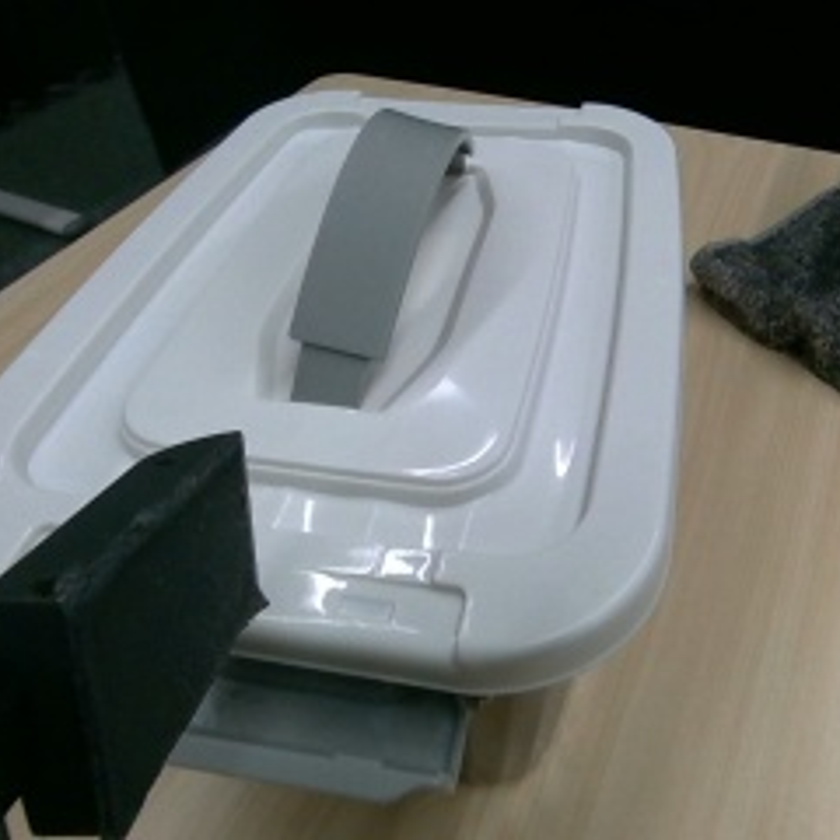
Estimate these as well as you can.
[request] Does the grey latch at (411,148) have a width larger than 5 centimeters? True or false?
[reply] False
